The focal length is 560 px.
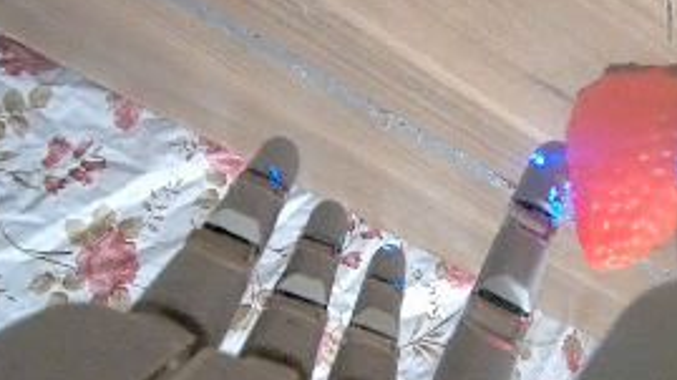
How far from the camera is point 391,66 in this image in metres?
0.32

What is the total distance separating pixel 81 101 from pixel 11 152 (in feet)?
0.25

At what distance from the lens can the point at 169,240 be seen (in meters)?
0.59

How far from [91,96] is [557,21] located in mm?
494

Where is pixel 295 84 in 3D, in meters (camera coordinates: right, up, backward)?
(-0.026, 0.064, -0.399)

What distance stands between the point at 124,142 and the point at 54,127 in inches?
2.43

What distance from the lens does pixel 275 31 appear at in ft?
1.15

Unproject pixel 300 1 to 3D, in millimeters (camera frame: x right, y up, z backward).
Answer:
(-17, 88, -309)

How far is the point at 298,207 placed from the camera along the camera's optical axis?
24.71 inches

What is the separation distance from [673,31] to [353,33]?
0.525ft

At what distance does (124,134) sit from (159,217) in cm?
8.2

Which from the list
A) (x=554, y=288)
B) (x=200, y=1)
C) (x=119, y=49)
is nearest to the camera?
(x=200, y=1)

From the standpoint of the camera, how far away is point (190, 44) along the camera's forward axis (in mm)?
418

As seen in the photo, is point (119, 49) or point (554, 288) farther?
point (554, 288)

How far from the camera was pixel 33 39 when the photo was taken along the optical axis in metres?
0.55

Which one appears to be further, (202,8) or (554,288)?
(554,288)

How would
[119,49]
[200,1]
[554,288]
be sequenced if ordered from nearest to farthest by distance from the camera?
[200,1] < [119,49] < [554,288]

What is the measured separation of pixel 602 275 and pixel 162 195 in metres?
0.43

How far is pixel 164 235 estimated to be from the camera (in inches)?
23.24

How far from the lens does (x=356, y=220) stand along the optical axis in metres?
0.64

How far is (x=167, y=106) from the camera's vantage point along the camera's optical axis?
1.856 ft

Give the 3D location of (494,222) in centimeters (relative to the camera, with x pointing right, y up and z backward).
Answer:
(13.4, -2.6, -46.6)
